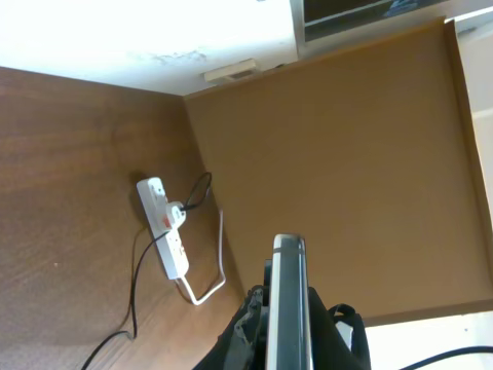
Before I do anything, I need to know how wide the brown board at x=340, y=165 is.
approx. 29.7 in
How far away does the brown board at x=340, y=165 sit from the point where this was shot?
approx. 38.5 in
